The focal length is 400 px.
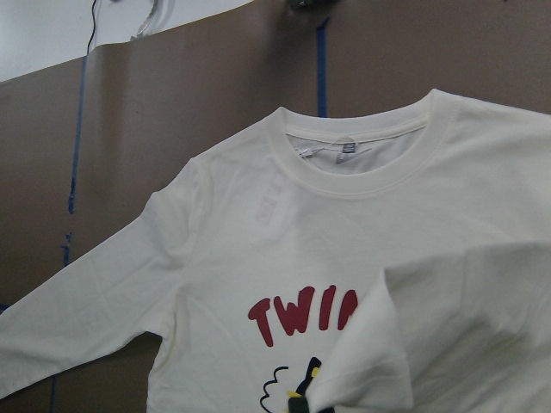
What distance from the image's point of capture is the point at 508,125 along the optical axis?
0.34 meters

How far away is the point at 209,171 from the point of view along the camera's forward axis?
0.45 meters

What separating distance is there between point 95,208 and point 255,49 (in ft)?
0.99

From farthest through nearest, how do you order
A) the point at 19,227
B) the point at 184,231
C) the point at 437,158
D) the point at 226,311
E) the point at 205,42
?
the point at 19,227 → the point at 205,42 → the point at 184,231 → the point at 226,311 → the point at 437,158

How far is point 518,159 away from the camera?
1.094ft

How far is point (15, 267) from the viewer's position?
589 mm

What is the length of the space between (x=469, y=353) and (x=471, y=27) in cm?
29.4

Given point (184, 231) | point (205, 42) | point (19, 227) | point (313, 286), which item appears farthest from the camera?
point (19, 227)

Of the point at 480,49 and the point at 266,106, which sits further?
the point at 266,106

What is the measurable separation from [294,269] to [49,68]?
1.805ft

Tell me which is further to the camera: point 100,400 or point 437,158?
point 100,400

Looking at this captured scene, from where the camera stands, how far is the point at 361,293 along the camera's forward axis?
36.2cm

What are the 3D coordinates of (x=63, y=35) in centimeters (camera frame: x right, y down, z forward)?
(-40.7, -32.4, 75.8)

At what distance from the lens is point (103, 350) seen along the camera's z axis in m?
0.47

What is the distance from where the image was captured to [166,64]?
54.0 cm

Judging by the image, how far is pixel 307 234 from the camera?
396mm

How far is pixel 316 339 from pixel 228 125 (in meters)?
0.26

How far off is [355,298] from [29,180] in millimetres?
533

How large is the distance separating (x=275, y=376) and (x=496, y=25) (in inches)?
15.29

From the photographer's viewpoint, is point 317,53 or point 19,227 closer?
point 317,53

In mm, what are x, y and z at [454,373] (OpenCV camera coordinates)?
(120, 114, 268)

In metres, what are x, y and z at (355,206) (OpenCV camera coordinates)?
(0.076, 0.002, 0.380)

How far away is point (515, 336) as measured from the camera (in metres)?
0.26
